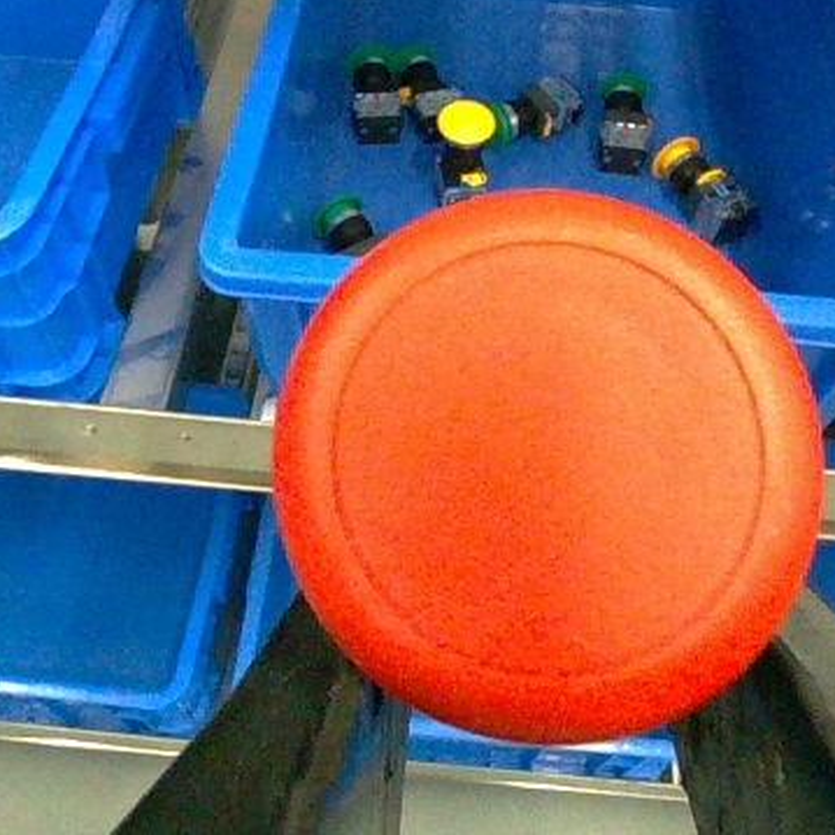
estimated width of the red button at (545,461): 0.039 m
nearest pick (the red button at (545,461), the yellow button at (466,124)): the red button
